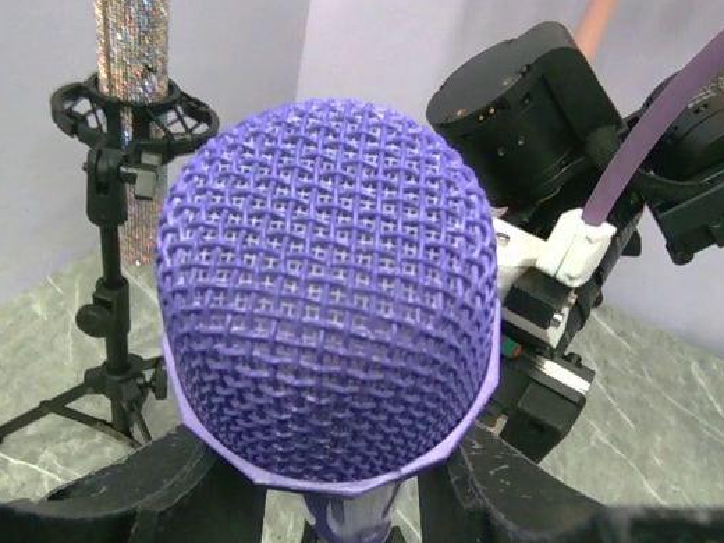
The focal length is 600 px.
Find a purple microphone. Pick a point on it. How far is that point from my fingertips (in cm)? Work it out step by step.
Where the fingertips would meet: at (348, 383), depth ≈ 14.9 cm
Purple microphone: at (327, 240), depth ≈ 6.9 cm
Ahead = object depth - fingertip depth = 6.9 - 14.9 = -8.0 cm
Right of the fingertips ≈ 0.1 cm
Down from the fingertips ≈ -2.6 cm
Distance = √(ahead² + right² + down²) = √((-8.0)² + 0.1² + (-2.6)²) = 8.4 cm
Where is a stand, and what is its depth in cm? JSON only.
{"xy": [176, 124], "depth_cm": 37.4}
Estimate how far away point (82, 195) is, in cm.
58.0
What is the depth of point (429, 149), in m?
0.077
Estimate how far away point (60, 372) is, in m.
0.500
